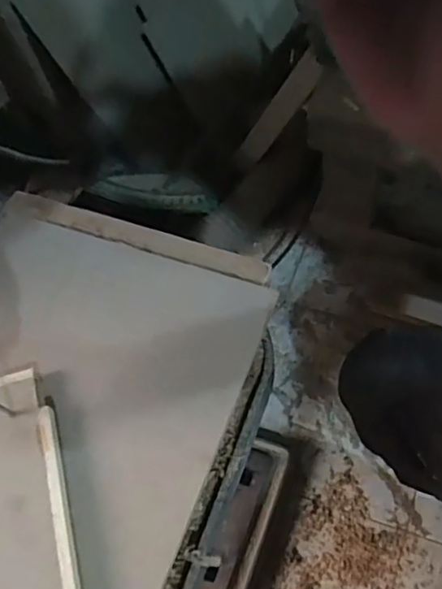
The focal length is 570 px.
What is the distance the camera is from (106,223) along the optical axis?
0.466 meters

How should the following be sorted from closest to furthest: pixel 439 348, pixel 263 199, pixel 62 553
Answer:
pixel 62 553 → pixel 439 348 → pixel 263 199

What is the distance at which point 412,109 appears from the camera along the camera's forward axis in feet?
0.709

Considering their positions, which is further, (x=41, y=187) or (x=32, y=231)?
(x=41, y=187)

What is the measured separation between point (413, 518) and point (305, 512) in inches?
6.41

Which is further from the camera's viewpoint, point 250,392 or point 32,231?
point 32,231

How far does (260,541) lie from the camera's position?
0.771 m

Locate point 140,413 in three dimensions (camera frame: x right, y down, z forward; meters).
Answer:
(-0.049, 0.077, 0.373)

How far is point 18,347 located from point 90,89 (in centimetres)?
74.8

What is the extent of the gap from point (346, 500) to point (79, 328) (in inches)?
22.40

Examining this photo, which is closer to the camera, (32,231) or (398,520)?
(32,231)

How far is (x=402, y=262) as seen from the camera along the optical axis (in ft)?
3.048

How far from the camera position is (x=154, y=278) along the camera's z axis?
42.0 cm

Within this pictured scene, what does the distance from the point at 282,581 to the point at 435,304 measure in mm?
462

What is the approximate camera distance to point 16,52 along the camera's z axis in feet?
2.936

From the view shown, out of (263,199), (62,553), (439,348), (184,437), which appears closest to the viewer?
(62,553)

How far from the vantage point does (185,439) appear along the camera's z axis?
359 mm

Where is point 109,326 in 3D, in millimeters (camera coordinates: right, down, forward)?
(-74, 24, 411)

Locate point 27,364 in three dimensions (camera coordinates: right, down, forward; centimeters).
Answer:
(-12.4, 4.8, 40.0)

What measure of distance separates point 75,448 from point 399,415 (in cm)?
32.1

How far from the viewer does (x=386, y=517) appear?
2.606ft

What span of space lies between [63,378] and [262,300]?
140mm

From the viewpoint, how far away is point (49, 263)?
17.33 inches
